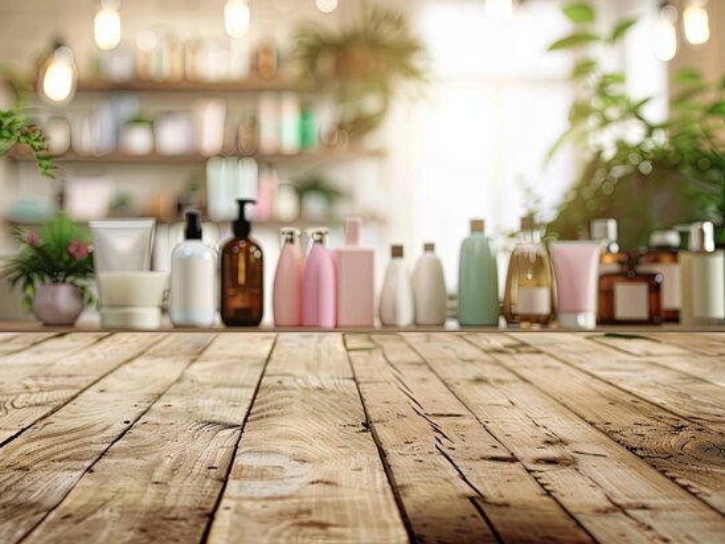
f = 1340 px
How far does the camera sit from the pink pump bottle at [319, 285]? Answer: Roughly 203.7 centimeters
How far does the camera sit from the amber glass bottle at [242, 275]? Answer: Roughly 207.0 centimeters
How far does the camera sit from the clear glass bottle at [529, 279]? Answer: Roughly 205.4 centimeters
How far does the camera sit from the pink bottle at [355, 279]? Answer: Roughly 204.1 centimeters
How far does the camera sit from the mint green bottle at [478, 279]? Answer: Roughly 206.8 centimeters
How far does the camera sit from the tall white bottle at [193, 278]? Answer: Roughly 202.0 centimeters
